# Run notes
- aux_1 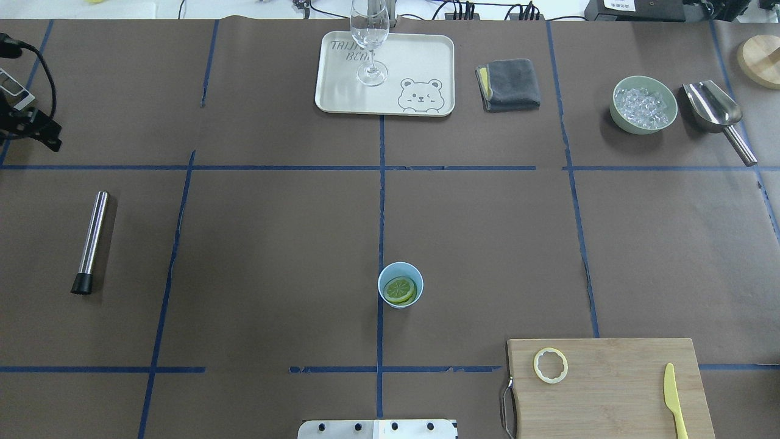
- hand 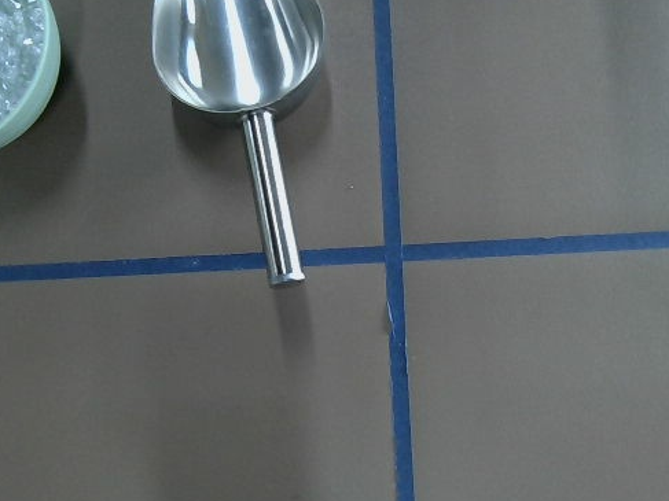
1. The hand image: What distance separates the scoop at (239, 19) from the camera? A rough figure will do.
It's roughly 36 cm from the lens.
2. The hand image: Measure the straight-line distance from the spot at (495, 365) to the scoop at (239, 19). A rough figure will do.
That's roughly 25 cm.
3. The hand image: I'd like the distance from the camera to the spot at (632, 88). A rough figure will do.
38 cm, roughly.
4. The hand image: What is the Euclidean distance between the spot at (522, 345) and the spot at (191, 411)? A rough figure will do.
Close to 20 cm.
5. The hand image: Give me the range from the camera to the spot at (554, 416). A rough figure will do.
Roughly 36 cm from the viewpoint.
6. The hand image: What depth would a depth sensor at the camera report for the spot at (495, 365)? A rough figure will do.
Approximately 37 cm.
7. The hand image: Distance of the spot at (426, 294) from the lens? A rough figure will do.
Close to 37 cm.
